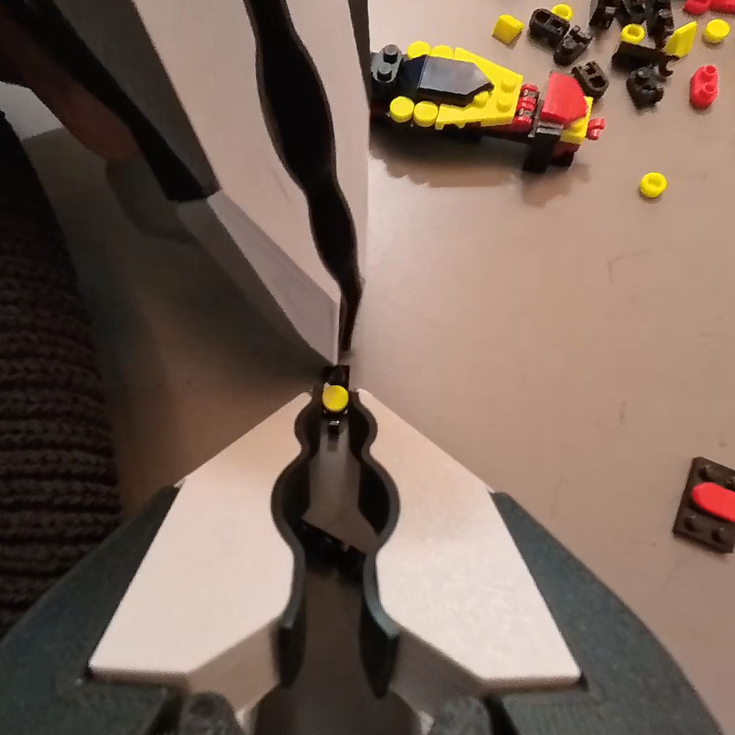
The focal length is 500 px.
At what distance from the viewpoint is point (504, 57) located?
21.0 centimetres

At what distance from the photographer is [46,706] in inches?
2.06

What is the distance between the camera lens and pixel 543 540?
8.2 cm

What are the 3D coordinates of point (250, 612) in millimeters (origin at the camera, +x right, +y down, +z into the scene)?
(-17, 35, 66)

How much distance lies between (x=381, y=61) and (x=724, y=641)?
207 millimetres

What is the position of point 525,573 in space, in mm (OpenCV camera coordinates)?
(24, 32, 75)

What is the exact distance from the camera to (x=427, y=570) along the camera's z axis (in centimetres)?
7.5

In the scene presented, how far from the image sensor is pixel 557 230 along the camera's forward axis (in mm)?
184

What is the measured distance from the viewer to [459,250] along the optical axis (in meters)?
0.179

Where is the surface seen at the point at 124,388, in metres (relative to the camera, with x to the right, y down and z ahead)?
(-0.077, 0.008, 0.154)

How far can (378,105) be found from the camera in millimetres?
189

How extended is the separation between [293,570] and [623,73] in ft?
0.726

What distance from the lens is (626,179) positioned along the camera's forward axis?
19.3 centimetres

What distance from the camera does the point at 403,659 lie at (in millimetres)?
66

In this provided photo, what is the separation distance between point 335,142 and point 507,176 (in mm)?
83
